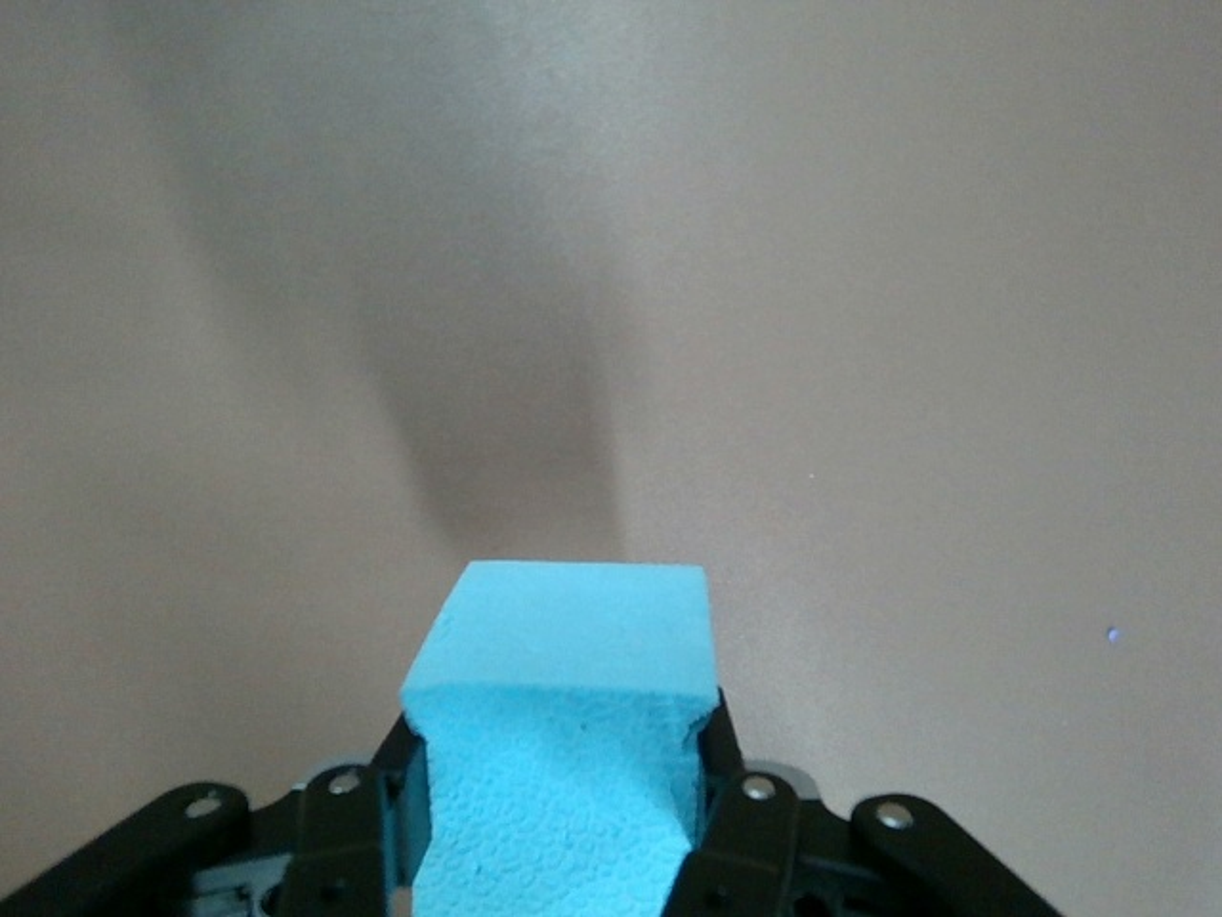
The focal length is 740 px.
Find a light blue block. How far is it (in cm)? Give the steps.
Pixel: (562, 686)
Edge pixels: (426, 739), (694, 739)
Span in pixels = 694 - 426 = 268 px
Real span ≈ 4.9 cm
Depth = focal length * real span / span in pixels = 740 * 4.9 / 268 = 13.5 cm
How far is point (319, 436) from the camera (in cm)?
26.8
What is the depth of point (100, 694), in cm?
27.9
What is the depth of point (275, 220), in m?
0.258
